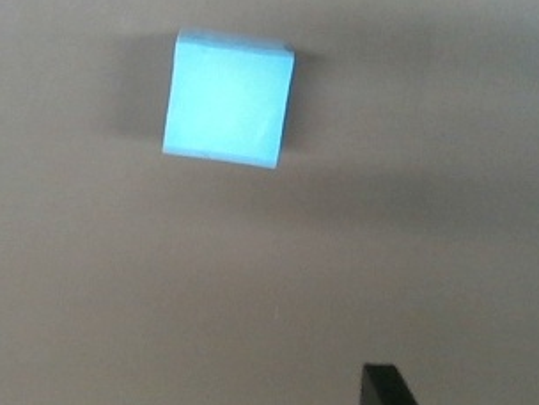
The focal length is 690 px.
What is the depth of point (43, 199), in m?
0.434
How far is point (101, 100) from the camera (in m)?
0.418
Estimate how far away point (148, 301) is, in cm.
44.9
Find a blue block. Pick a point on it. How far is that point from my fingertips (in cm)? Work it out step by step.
Where the fingertips would meet: at (159, 402), depth ≈ 16.4 cm
Blue block: at (229, 86), depth ≈ 35.2 cm
Forward = object depth - fingertip depth = 35.2 - 16.4 = 18.8 cm
Right of the fingertips ≈ 2.4 cm
Down from the fingertips ≈ -9.1 cm
Distance = sqrt(forward^2 + right^2 + down^2) = sqrt(18.8^2 + 2.4^2 + (-9.1)^2) = 21.0 cm
